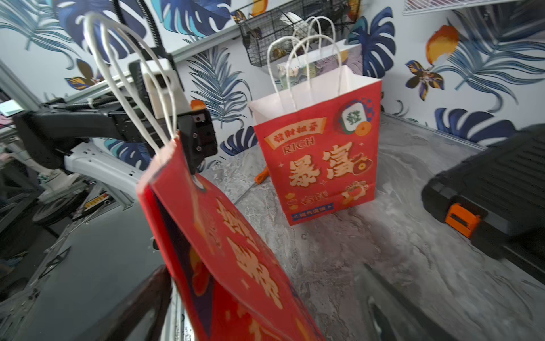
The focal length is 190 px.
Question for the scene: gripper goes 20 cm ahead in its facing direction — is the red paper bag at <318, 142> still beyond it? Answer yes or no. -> Yes.
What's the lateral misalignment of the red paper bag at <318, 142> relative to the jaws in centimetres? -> right: 9.7
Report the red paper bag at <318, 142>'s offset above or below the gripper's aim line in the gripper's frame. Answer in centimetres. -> down: 3.0
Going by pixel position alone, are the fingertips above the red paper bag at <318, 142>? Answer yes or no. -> No.
